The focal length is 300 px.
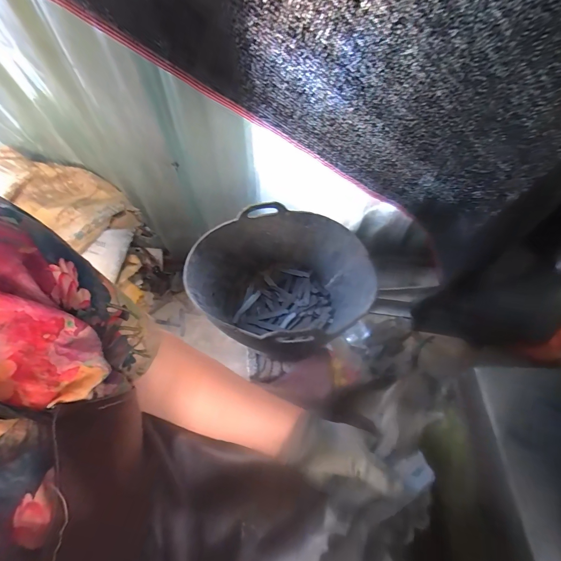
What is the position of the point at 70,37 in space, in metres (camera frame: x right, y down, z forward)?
(-0.460, -0.532, 0.667)

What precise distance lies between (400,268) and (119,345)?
1.32 metres

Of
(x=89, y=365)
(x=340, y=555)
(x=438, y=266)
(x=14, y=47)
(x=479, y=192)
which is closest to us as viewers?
(x=89, y=365)

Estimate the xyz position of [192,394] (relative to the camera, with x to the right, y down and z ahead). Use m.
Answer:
(-0.106, 0.137, 0.366)

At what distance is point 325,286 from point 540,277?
1023 millimetres

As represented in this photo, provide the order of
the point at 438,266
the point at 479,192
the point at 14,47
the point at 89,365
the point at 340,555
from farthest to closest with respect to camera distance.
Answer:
the point at 438,266
the point at 479,192
the point at 14,47
the point at 340,555
the point at 89,365

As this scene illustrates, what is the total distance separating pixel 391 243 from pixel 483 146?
1.767 feet

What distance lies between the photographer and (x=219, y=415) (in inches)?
14.58

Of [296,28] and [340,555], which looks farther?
[296,28]

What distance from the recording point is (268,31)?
55.6 centimetres

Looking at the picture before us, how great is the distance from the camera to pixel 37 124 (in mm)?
944

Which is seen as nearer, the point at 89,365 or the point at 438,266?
the point at 89,365

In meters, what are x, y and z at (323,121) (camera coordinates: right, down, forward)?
(0.102, -0.377, 0.721)

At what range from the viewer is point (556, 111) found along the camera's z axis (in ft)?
2.65

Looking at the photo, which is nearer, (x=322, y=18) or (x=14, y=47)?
(x=322, y=18)

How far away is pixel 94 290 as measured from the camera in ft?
0.83

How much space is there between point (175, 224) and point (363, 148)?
741mm

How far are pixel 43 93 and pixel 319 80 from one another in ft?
2.37

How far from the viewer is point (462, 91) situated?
0.74 meters

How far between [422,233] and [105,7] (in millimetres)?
1216

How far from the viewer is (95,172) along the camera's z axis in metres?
1.08

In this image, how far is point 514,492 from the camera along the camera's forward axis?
34.3 centimetres

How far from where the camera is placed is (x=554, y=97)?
796 millimetres
